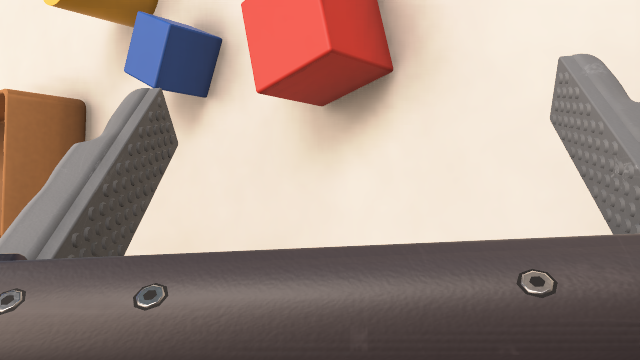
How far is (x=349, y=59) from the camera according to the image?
11.96 inches

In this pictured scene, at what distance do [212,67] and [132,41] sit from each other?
6.5cm

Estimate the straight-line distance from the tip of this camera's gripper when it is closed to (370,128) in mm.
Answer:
183

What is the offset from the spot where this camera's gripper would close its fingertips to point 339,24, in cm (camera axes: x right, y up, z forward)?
(0.0, 6.2, 14.0)

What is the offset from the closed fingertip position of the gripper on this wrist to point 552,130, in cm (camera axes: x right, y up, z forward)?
(10.3, 0.2, 10.9)

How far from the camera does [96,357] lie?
0.068 m

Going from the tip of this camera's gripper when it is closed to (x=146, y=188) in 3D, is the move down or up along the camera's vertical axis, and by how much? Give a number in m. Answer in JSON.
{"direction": "down", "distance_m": 0.025}

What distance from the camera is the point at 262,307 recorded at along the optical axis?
0.071 m

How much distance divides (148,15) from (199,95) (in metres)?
0.071

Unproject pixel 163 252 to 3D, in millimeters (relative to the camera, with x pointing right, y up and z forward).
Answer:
(-137, -64, 488)

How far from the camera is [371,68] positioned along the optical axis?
322mm

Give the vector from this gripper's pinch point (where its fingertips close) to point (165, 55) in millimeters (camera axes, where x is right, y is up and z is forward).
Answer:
(-125, 70, 251)

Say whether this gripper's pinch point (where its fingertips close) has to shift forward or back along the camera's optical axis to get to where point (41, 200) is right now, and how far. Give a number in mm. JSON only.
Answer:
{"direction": "back", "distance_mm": 42}

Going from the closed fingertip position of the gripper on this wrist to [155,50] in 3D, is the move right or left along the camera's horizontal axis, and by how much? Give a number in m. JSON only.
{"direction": "left", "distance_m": 0.133}

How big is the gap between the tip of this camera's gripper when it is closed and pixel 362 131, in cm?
18.7

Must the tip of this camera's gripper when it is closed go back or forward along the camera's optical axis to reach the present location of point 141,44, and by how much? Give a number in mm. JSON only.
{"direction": "forward", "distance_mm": 268}

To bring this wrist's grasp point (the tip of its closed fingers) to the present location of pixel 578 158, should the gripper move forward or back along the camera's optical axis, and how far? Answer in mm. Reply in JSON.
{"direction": "back", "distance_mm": 25}

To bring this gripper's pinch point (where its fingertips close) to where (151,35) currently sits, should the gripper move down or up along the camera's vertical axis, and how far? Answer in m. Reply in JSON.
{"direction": "up", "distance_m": 0.087}

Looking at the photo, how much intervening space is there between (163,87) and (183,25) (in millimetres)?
56

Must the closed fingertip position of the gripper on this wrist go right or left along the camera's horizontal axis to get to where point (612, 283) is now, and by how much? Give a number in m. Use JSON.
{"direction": "right", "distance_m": 0.026}
